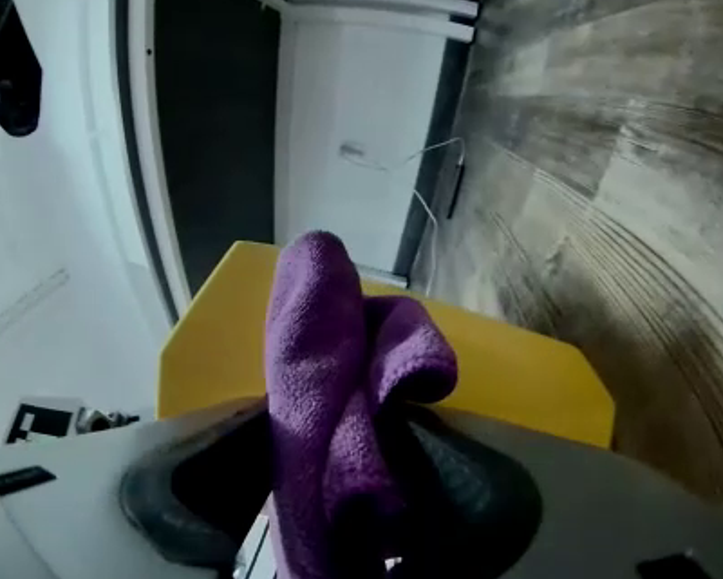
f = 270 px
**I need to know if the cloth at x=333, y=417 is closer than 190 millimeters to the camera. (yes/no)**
Yes

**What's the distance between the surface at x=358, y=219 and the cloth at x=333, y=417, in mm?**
1218 millimeters

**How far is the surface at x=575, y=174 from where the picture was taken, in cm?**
24.4 centimeters

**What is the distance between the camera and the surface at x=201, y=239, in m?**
0.718 meters

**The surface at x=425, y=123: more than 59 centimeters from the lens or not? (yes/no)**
Yes

